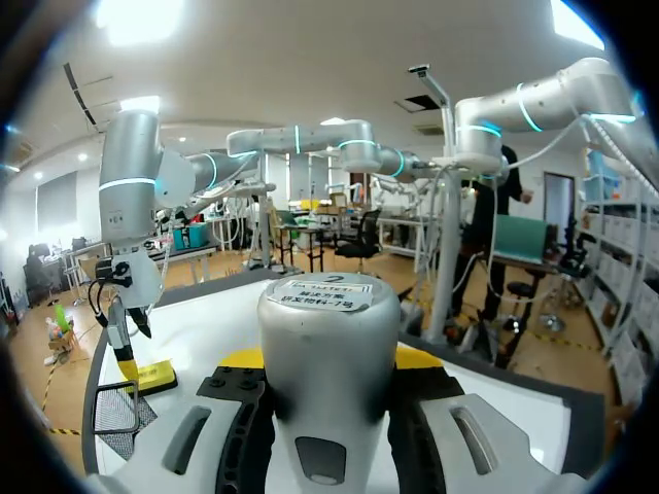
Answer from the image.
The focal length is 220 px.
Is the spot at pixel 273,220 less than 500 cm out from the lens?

Yes.

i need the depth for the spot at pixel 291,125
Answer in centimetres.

372.6 cm.

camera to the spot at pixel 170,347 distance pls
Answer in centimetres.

33.6 cm.

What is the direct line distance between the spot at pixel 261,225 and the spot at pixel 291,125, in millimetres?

2675 mm.

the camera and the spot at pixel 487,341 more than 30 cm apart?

Yes.

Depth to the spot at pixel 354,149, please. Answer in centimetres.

64.6 cm.

